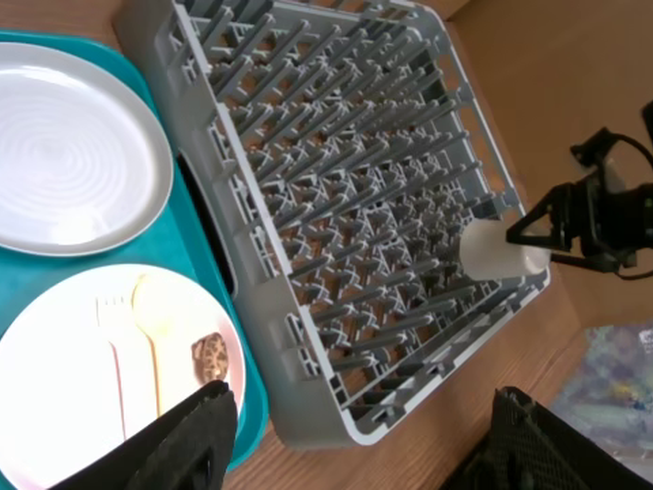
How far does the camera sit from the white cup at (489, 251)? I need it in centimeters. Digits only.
49.9
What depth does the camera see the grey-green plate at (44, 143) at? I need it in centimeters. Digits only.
38.9
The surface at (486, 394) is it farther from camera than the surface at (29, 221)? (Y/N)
Y
